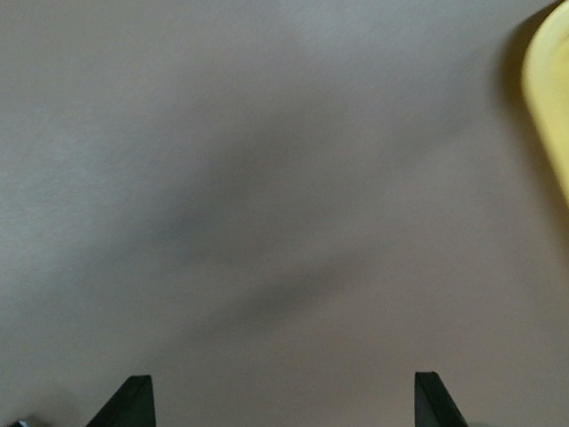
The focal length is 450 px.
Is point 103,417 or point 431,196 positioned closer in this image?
point 103,417

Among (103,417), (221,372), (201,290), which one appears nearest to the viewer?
(103,417)

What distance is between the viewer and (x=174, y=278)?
31.8cm

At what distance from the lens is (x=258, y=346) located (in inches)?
13.17

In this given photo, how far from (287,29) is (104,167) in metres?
0.144

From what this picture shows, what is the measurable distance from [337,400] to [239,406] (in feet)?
0.261

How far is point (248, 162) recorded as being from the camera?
0.284 meters

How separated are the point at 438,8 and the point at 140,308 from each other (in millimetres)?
279

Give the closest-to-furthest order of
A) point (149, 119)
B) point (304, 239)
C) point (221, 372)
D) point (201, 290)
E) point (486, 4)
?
point (486, 4) < point (149, 119) < point (304, 239) < point (201, 290) < point (221, 372)

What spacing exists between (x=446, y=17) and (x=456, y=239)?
13.8 centimetres

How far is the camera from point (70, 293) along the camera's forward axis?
33.0cm

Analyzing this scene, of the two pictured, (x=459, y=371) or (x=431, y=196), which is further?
(x=459, y=371)

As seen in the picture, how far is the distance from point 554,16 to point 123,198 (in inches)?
10.75

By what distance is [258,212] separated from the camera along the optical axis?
29.6 cm

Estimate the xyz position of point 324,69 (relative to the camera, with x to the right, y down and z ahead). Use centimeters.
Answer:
(2.3, -8.5, 26.1)

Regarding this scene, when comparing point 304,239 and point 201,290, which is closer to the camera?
point 304,239

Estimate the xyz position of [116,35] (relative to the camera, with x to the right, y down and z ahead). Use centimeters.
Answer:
(-9.7, -10.3, 26.4)

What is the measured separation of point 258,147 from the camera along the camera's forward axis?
28.0 cm

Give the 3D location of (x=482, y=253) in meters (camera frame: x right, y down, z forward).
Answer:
(0.135, 0.027, 0.293)

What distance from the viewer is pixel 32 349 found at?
1.151 ft

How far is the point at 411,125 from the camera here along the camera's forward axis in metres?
0.268

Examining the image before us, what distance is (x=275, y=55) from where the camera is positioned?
26.0 centimetres

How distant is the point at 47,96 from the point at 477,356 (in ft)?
1.127
